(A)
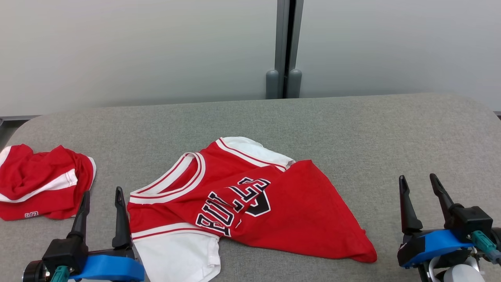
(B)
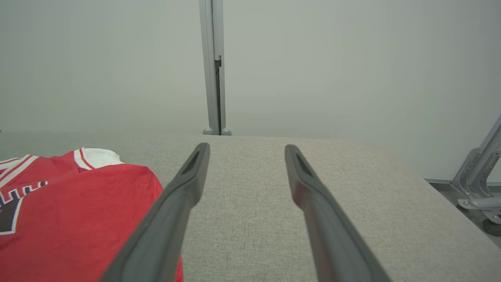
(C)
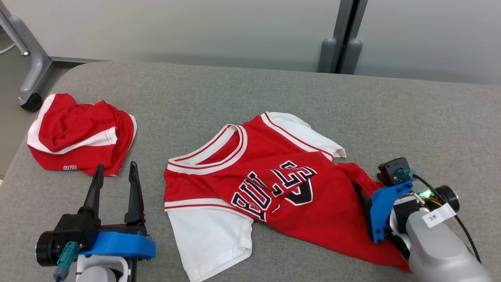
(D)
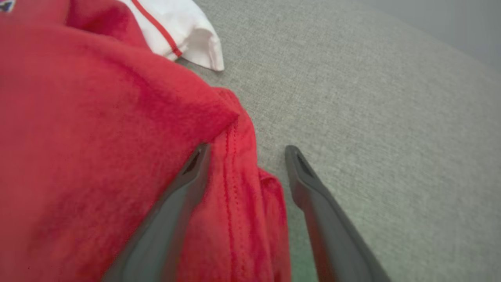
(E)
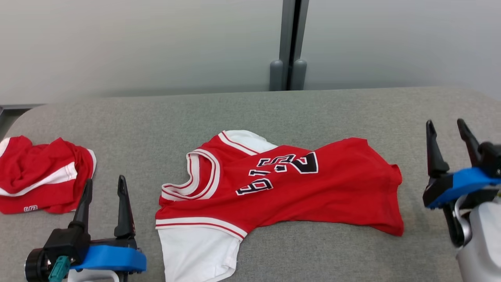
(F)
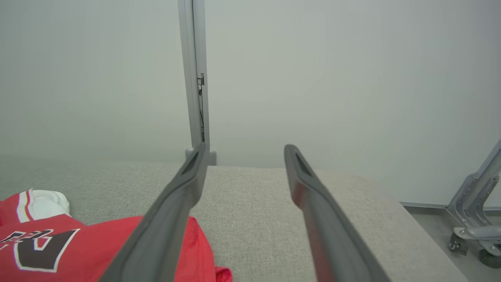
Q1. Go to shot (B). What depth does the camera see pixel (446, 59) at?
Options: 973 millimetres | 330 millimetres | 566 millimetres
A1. 566 millimetres

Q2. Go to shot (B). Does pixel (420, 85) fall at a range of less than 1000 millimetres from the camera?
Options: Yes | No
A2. Yes

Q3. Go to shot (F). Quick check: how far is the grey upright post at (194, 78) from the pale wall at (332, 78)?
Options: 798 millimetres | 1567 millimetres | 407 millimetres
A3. 407 millimetres

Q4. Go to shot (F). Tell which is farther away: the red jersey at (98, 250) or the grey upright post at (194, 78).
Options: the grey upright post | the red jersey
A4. the grey upright post

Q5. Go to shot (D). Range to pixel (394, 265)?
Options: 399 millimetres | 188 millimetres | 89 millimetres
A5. 89 millimetres

